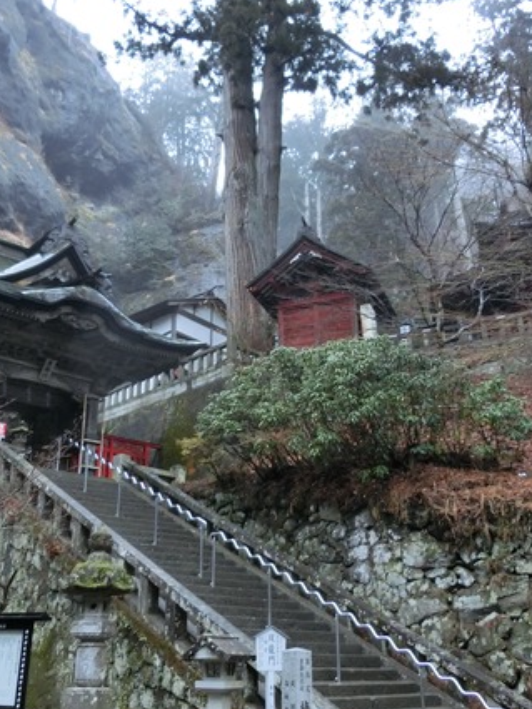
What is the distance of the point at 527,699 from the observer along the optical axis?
8.32 meters

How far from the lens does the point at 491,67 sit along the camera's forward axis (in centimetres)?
1403

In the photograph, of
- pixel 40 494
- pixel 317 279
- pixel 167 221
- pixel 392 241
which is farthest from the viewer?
pixel 167 221

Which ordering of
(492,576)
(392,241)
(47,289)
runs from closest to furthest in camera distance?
(492,576), (47,289), (392,241)

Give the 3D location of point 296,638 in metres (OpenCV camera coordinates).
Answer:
(0.34, 3.29, 9.22)

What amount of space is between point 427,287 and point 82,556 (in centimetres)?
996

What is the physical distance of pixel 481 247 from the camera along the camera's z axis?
15.7 m

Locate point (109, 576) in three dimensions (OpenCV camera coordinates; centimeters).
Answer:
(-153, 215, 762)

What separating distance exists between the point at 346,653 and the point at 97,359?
9965 millimetres

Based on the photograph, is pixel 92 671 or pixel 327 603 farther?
pixel 327 603

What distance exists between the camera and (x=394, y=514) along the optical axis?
1024 centimetres

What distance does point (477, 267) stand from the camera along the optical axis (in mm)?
15274

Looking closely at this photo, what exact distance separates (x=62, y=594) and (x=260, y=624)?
260 cm

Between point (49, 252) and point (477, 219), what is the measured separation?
1076 centimetres

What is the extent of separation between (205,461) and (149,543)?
3511 millimetres

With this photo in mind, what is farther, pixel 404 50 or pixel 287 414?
pixel 404 50

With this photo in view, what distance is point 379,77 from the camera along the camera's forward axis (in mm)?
17351

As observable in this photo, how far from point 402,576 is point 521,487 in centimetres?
188

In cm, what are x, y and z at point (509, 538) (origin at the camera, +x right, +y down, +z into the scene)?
(278, 209, 905)

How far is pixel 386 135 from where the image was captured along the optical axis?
25.8 meters

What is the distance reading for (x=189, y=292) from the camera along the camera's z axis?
35407 millimetres

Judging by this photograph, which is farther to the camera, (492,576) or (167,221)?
(167,221)

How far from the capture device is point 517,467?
1035cm
